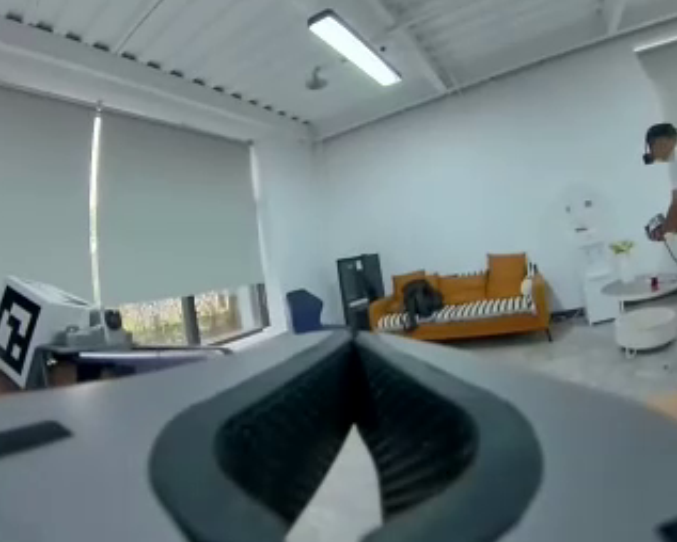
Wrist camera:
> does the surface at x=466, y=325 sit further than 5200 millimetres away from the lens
Nope
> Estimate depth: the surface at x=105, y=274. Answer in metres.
2.278 metres
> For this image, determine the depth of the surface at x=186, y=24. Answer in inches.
70.6 inches
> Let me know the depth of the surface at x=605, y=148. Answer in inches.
96.2 inches
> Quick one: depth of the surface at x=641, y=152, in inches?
88.6 inches
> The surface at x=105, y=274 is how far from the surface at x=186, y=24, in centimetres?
200.2 centimetres
